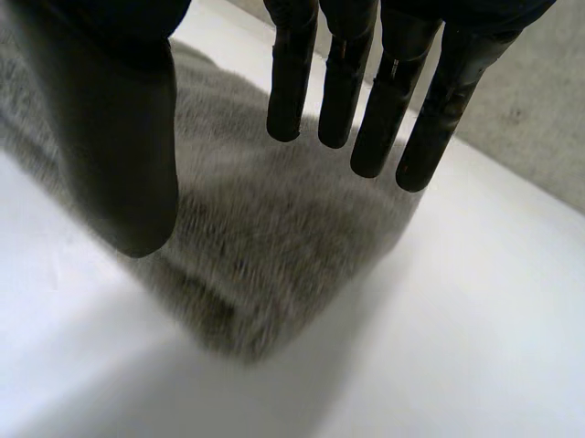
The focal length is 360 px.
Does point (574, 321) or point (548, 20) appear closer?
point (574, 321)

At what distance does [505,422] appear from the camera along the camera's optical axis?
0.535ft

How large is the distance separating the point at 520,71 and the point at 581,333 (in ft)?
1.444

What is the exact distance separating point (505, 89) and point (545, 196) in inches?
6.86

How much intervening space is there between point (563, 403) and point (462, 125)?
0.504 meters

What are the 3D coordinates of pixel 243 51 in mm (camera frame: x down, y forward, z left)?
(-227, 495, 63)

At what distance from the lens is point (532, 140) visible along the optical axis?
547 mm

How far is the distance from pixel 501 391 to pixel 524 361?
35mm

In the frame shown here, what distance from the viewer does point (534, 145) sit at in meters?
0.548

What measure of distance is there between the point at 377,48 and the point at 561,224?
416 mm

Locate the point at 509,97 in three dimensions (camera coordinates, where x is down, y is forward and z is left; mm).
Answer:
(-184, 551, -340)

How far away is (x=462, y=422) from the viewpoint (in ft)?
0.507

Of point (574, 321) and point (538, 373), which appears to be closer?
point (538, 373)

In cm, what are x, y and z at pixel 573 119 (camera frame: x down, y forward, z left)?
(-13.9, 51.2, -40.8)

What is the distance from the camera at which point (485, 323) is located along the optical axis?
0.701 ft

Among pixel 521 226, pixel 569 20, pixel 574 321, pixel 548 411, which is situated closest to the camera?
pixel 548 411

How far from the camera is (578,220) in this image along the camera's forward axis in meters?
0.492

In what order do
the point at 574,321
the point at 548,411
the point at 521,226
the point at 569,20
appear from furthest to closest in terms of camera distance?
the point at 569,20 > the point at 521,226 > the point at 574,321 > the point at 548,411

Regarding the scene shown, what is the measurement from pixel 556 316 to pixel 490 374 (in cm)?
10.8

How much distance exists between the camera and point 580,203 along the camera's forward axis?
533 mm

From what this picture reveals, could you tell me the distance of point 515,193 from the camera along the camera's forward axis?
0.477 meters

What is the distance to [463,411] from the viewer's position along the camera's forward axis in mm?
159
